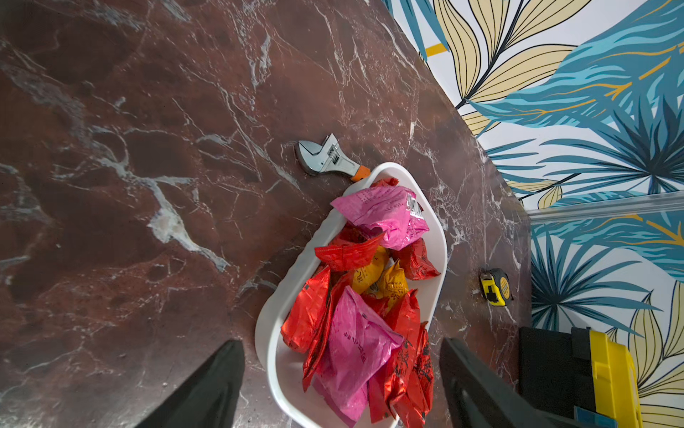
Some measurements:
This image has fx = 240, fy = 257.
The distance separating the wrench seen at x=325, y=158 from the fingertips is 211 mm.
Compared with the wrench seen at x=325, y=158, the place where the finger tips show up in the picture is lower.
